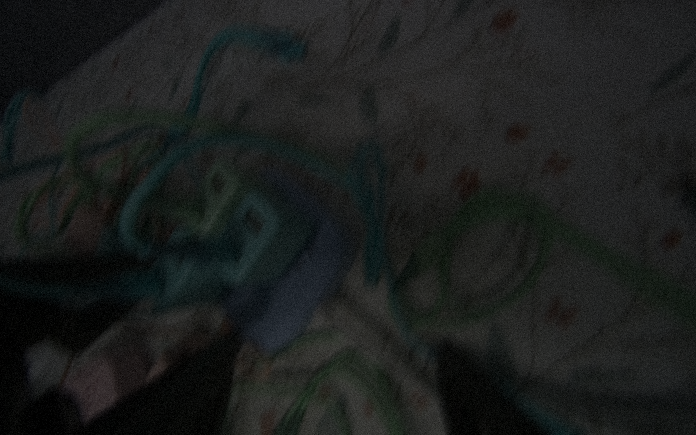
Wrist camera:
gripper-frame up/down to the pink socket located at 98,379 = down by 127 mm
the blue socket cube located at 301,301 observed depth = 151 mm
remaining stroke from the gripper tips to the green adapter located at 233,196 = 54 mm
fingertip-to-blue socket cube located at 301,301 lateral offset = left by 19 mm
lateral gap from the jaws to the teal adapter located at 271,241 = left by 29 mm
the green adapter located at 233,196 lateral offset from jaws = left by 51 mm
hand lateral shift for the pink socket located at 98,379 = left by 201 mm
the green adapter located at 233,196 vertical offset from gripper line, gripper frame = up by 38 mm
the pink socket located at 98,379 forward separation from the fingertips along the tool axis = 66 mm
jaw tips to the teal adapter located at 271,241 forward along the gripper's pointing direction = 36 mm
